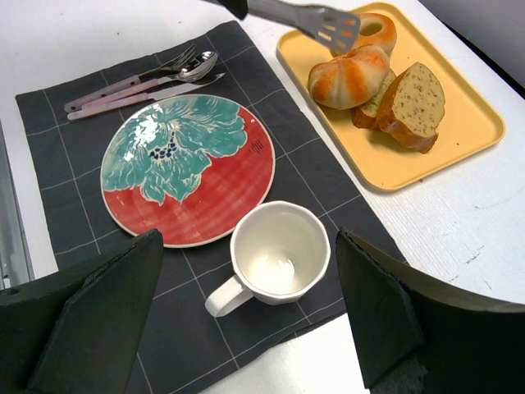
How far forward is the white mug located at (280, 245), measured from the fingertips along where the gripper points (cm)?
9.2 centimetres

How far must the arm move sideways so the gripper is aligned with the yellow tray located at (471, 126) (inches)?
11.6 inches right

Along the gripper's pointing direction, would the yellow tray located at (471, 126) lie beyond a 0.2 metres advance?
yes

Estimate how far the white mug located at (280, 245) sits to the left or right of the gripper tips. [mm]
23 millimetres right

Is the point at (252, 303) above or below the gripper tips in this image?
below

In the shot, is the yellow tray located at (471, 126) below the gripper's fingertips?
no

